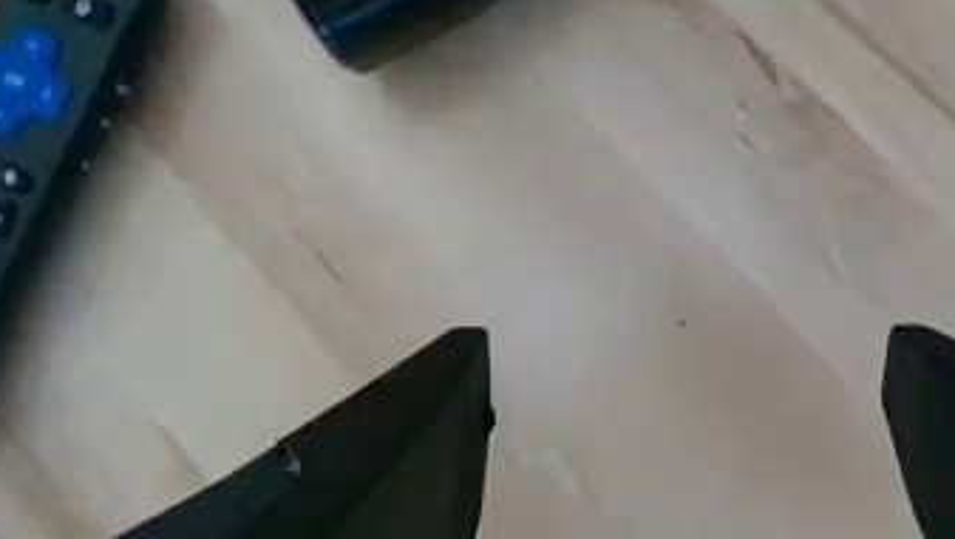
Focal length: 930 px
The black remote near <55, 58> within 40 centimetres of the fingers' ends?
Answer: yes
